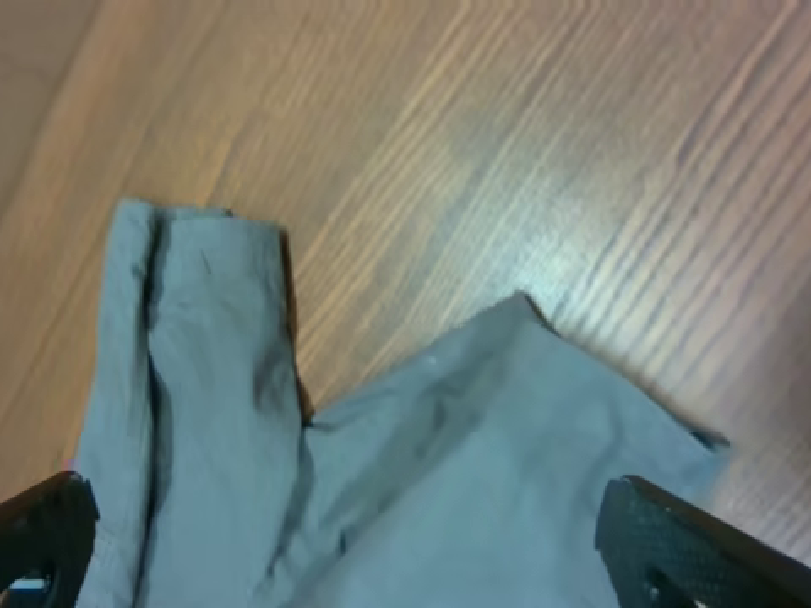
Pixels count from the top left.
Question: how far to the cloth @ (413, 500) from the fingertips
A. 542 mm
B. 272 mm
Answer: B

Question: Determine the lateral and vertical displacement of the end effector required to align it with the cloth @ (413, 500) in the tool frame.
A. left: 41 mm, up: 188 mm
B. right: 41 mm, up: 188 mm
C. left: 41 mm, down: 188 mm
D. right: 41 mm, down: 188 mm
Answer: D

